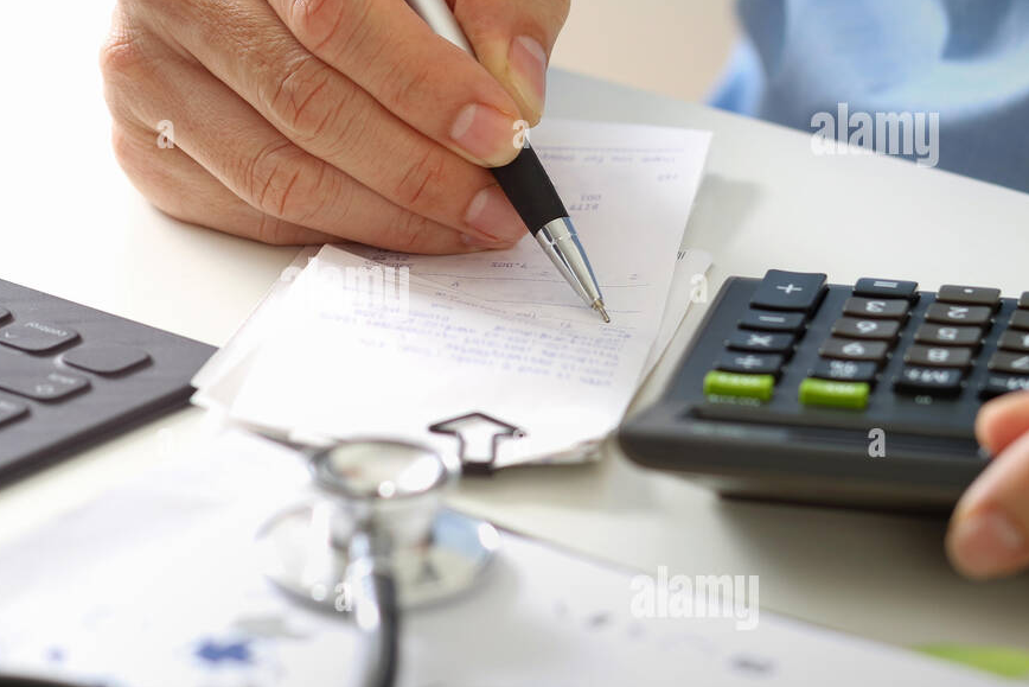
Check which of the paper document near <483, 316> and the stethoscope chest piece near <381, 515> is farther from the camera.
Answer:
The paper document.
Do you know how wide the stethoscope chest piece near <381, 515> is?
Answer:
1.7 in.
